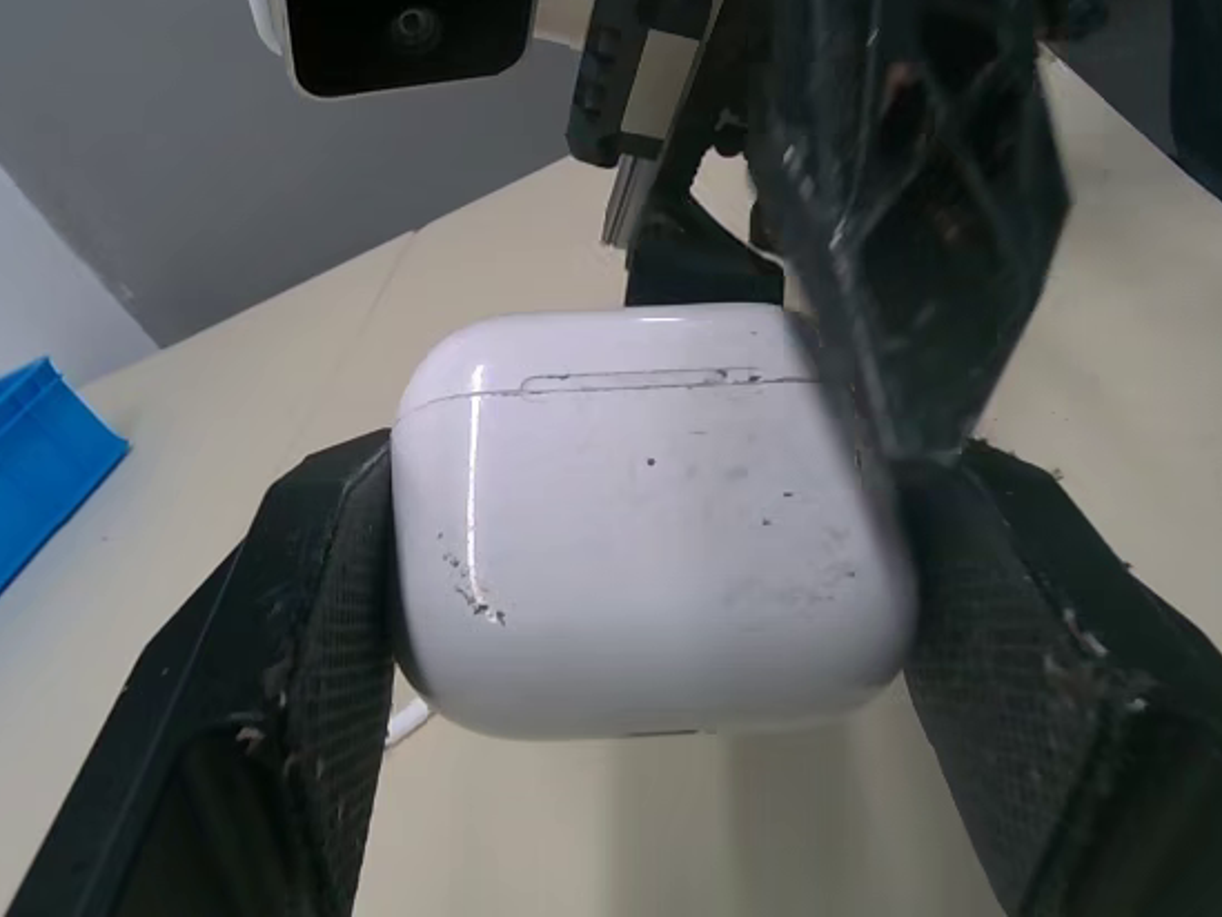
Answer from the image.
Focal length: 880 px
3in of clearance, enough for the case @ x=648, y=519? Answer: yes
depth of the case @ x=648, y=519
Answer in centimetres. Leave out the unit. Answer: 7.7
